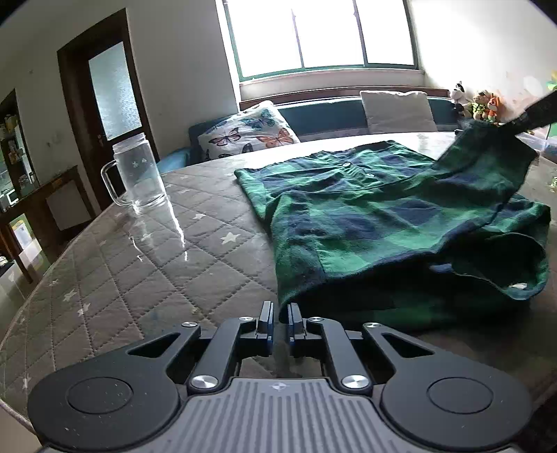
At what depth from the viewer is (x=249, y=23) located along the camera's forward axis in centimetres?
196.0

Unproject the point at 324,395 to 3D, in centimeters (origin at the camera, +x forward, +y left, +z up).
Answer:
(5.6, -1.1, -3.7)

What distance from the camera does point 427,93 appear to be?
1.955 metres

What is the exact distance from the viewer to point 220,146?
5.203ft

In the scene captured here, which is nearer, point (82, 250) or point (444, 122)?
point (82, 250)

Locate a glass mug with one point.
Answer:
(138, 177)

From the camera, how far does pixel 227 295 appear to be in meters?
0.221

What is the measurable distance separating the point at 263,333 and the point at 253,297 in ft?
0.360

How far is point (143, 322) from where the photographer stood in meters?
0.206

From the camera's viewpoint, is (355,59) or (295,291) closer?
(295,291)

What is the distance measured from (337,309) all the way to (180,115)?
7.192ft

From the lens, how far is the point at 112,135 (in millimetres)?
2129

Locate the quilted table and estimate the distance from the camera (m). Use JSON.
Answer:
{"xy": [139, 272], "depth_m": 0.277}

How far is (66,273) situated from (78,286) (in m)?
0.078

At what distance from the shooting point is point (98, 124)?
1.975 meters

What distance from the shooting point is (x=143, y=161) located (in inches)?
16.82

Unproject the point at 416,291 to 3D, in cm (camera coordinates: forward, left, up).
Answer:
(16.3, -9.5, -3.3)

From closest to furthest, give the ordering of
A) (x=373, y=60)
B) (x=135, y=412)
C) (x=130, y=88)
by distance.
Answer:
1. (x=135, y=412)
2. (x=130, y=88)
3. (x=373, y=60)

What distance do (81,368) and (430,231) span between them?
254 mm
